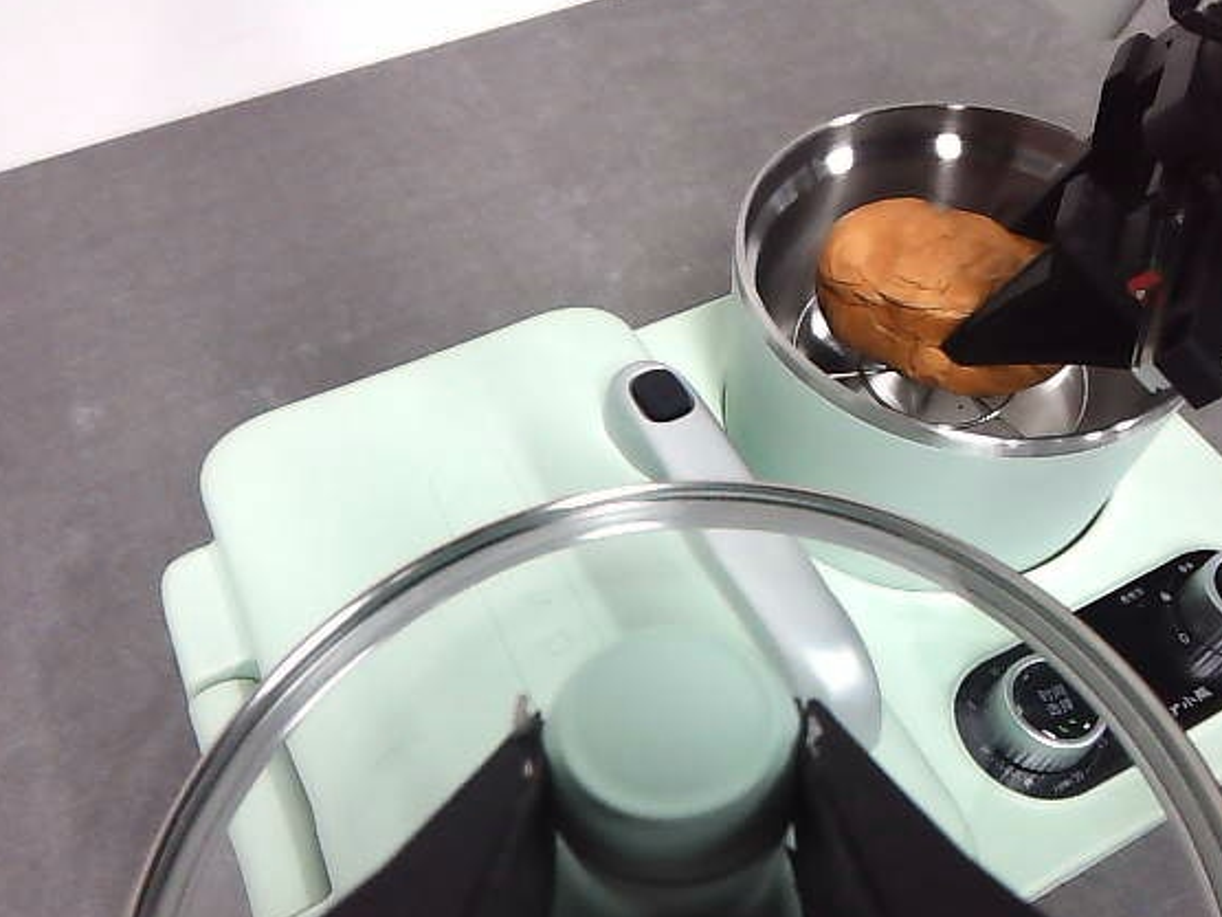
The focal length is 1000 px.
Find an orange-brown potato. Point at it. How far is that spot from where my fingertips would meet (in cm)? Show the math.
Where the fingertips would meet: pixel (681, 742), depth ≈ 12.3 cm
Orange-brown potato: pixel (908, 264), depth ≈ 33.5 cm
Forward = object depth - fingertip depth = 33.5 - 12.3 = 21.2 cm
Right of the fingertips ≈ 7.8 cm
Down from the fingertips ≈ -10.9 cm
Total distance = √(forward² + right² + down²) = √(21.2² + 7.8² + (-10.9)²) = 25.1 cm
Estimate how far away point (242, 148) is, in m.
0.57
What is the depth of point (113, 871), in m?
0.35
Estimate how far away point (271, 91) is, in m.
0.60
